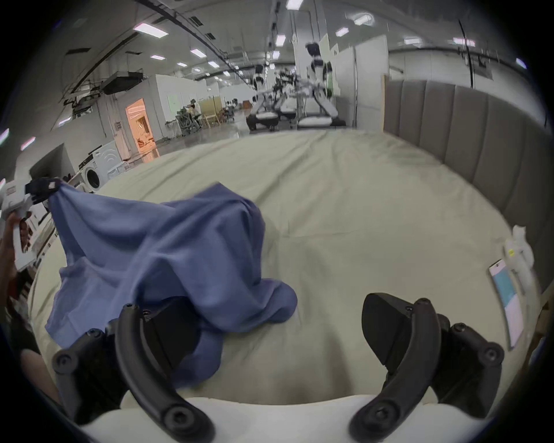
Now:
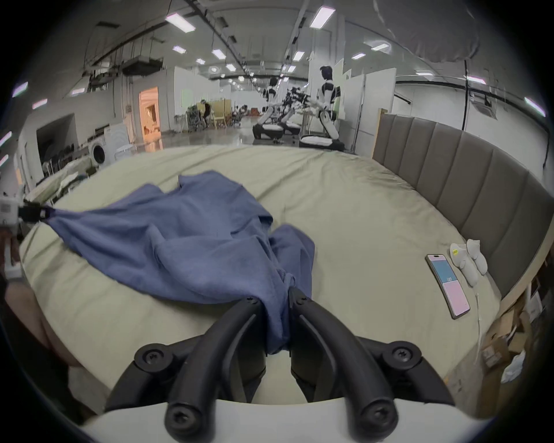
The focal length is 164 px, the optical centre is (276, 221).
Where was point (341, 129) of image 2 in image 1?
[339, 105]
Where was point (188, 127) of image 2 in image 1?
[181, 131]
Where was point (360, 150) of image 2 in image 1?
[363, 126]
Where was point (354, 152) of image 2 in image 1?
[357, 128]
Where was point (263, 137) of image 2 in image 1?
[259, 127]
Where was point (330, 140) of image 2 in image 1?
[329, 119]
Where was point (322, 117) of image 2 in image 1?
[317, 96]
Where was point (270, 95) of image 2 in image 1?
[258, 83]
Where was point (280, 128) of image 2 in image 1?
[275, 115]
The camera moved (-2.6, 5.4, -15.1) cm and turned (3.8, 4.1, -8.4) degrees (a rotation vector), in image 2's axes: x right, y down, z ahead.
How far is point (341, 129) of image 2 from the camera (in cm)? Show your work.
Same point in image 1: (339, 105)
Lens distortion: too large to triangulate
Depth ≈ 337.3 cm
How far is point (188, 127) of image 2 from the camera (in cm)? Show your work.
Same point in image 1: (181, 131)
Lens distortion: too large to triangulate
Depth ≈ 526.8 cm
